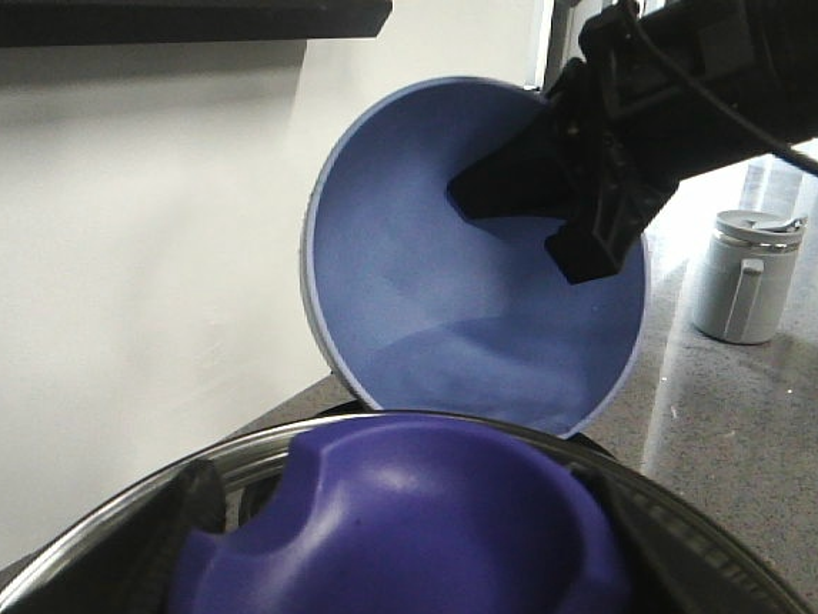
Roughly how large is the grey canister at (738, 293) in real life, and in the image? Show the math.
True size ≈ 13.9 cm
Edges: (726, 340), (760, 213)
Apparent size = √((760 − 726)² + (340 − 213)²) = 131 px
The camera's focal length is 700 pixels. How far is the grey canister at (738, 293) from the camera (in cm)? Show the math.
Depth = focal length × true size / apparent size = 700 × 13.9 / 131 = 74.3 cm
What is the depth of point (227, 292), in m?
0.51
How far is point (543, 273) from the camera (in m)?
0.34
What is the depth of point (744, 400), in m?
0.65
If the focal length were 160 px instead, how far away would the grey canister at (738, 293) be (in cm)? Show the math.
Depth = focal length × true size / apparent size = 160 × 13.9 / 131 = 17.0 cm
